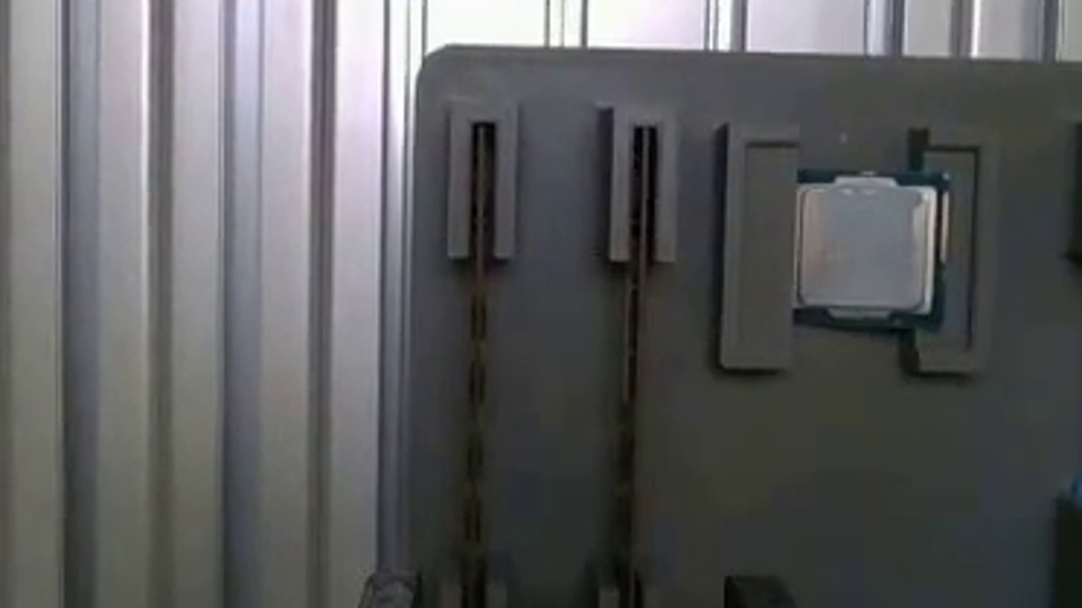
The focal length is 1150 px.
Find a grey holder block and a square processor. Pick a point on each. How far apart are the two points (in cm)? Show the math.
Grey holder block: at (760, 152), depth ≈ 26.7 cm
Square processor: at (871, 231), depth ≈ 26.8 cm
Gap across the image ≈ 3.2 cm
Depth gap = 26.8 − 26.7 = 0.1 cm
Distance = √(gap across the image² + depth gap²) = √(3.2² + 0.1²) = 3.2 cm
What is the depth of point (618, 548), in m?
0.28
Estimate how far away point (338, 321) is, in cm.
28.2
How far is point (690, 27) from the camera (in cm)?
27.9
